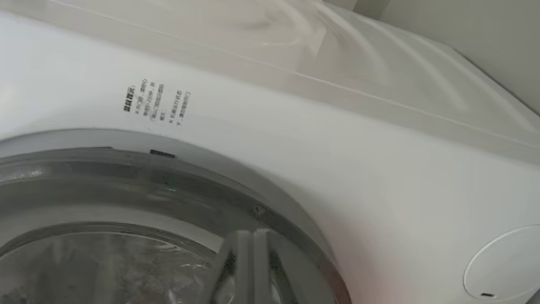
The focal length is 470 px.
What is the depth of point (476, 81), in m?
0.566
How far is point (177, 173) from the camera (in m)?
0.322
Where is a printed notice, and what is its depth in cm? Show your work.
Pixel: (156, 101)
Edges: (126, 91), (186, 111)
Span in the image = √((186 − 126)² + (111 − 91)²) = 63 px
Physical span ≈ 4.5 cm
Distance from the camera = focal length × physical span / span in the image = 470 × 4.5 / 63 = 33.6 cm
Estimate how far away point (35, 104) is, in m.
0.331
